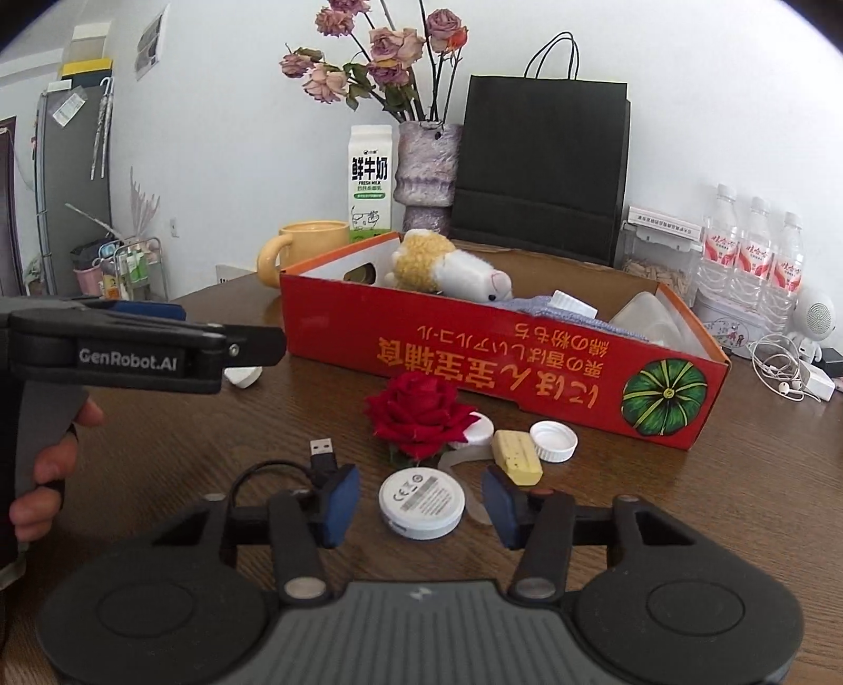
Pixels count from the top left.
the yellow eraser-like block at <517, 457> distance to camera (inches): 7.9
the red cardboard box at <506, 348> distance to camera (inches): 9.5
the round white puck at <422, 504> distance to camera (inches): 6.9
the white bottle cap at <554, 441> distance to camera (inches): 8.7
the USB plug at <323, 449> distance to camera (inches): 8.2
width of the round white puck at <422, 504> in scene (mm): 40
